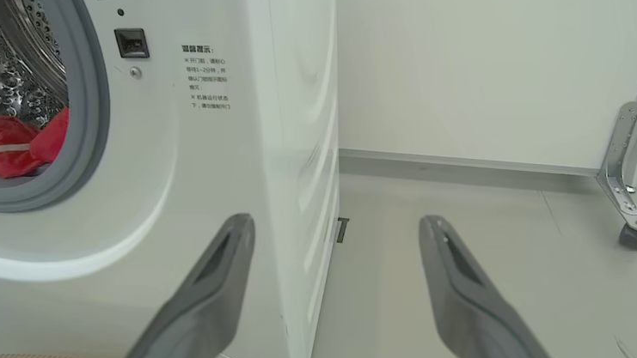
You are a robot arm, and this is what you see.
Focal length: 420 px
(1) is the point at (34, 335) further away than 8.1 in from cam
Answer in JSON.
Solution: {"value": true}
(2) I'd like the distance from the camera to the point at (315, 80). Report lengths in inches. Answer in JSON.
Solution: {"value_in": 18.3}
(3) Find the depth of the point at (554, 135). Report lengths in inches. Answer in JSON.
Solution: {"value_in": 33.1}
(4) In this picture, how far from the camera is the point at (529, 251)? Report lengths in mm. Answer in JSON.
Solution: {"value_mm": 760}
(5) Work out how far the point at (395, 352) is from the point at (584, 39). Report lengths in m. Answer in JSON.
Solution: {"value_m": 0.625}
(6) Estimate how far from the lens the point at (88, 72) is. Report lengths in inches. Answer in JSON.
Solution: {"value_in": 12.1}
